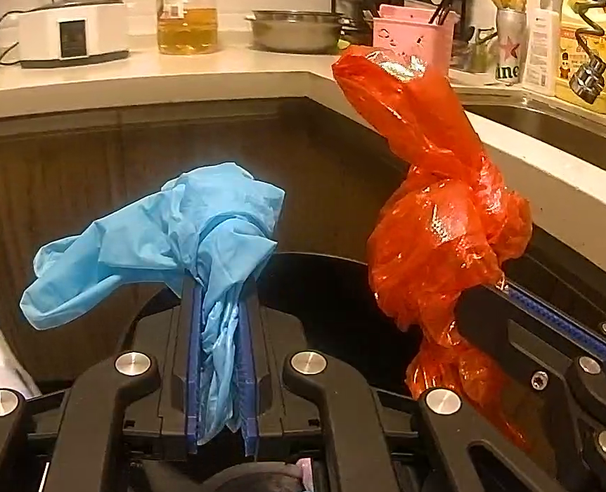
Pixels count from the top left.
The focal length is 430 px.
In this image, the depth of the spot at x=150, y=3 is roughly one hundred one centimetres.
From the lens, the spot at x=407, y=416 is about eight centimetres away.
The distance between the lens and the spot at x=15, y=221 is sixty-six centimetres.
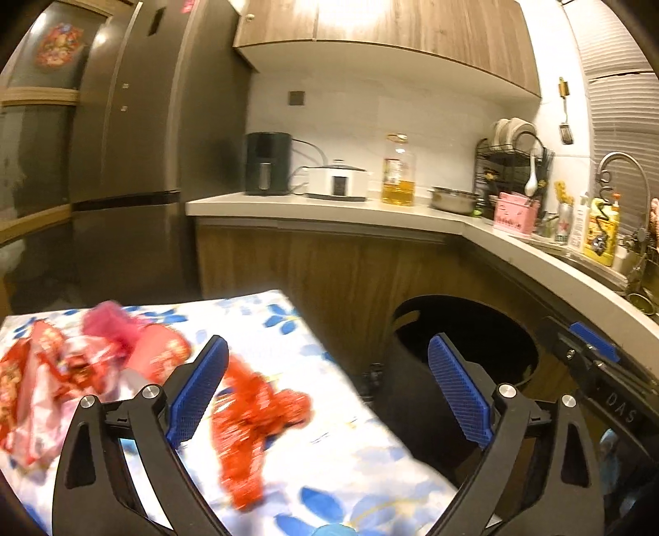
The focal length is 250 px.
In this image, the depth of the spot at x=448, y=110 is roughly one hundred ten centimetres.
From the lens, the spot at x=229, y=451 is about sixteen centimetres away.
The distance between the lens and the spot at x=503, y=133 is eighty-five centimetres.
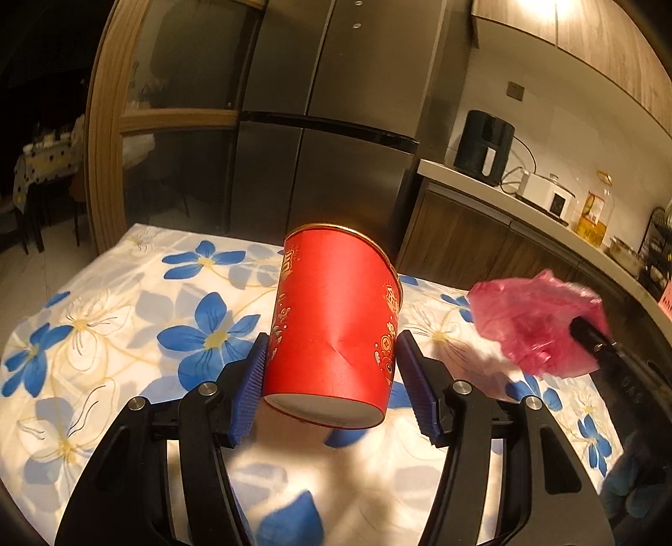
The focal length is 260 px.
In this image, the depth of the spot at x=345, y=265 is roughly twelve centimetres.
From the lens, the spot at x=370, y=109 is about sixty-one centimetres away.
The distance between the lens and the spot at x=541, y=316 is fourteen centimetres.
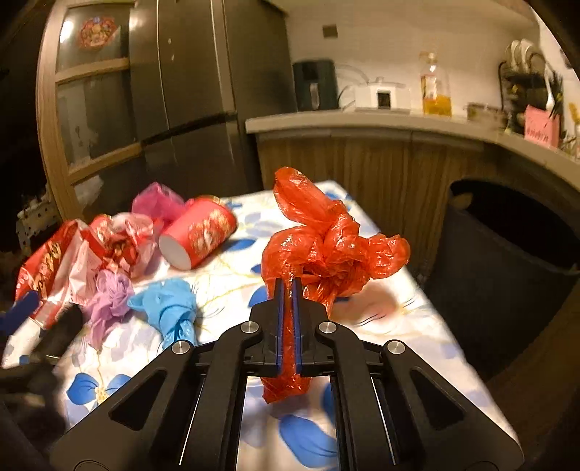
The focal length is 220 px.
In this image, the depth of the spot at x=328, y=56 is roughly ninety-seven centimetres.
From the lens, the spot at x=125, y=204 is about one hundred eight centimetres away.
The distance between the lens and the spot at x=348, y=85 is one hundred two centimetres.
